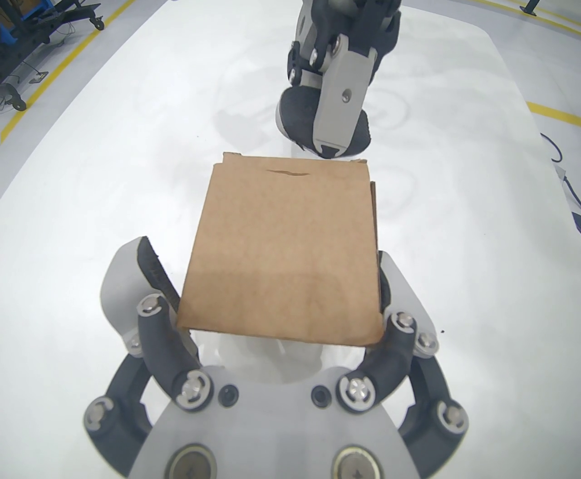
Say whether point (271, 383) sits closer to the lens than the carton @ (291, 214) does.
nope
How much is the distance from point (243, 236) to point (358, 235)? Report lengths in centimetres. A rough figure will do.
About 5 cm, straight-line.
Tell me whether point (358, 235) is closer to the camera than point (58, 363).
yep
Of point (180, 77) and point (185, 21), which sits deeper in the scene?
It's point (185, 21).
